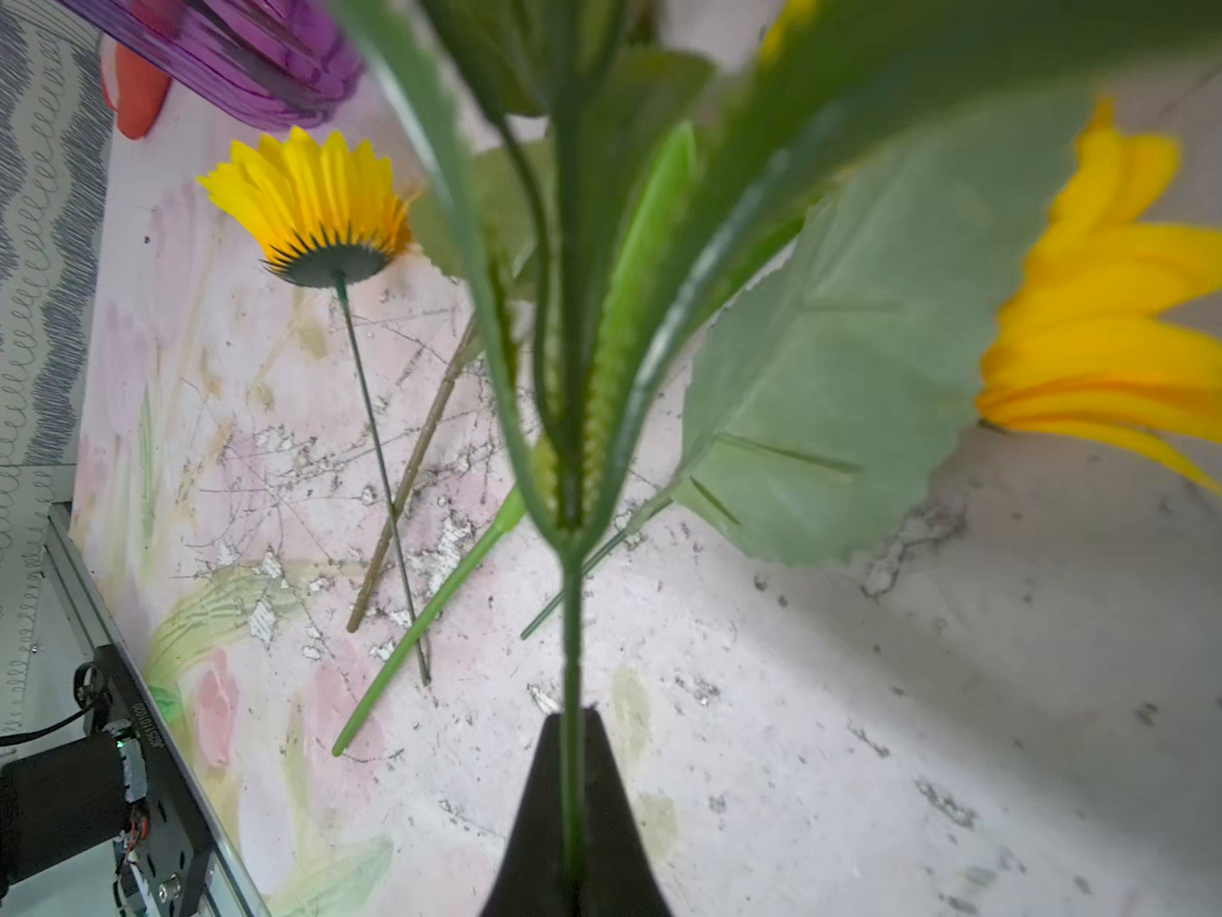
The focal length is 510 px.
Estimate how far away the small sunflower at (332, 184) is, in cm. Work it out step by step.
True size ≈ 4.9 cm
Edge pixels: (261, 245), (373, 150)
Size in the image = √((373 − 261)² + (245 − 150)²) = 147 px
Depth = focal length × true size / size in the image = 510 × 4.9 / 147 = 17.0 cm
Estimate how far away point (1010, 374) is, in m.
0.07
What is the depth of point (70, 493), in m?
0.53
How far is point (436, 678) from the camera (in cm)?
19.7
